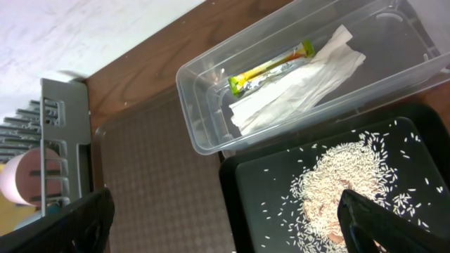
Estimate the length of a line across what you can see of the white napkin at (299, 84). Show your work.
Actual size ~ 19.3 cm
Edge pixels: (240, 128), (351, 48)
Size in the image = sqrt((351 - 240)**2 + (128 - 48)**2) = 137 px
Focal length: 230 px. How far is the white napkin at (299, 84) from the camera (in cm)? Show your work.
Depth = focal length * actual size / size in the image = 230 * 19.3 / 137 = 32.4 cm
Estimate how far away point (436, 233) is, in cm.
25.6
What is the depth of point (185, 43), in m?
0.46
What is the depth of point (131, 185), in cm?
45.3
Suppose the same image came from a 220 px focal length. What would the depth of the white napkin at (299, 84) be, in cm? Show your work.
Depth = focal length * actual size / size in the image = 220 * 19.3 / 137 = 31.0 cm
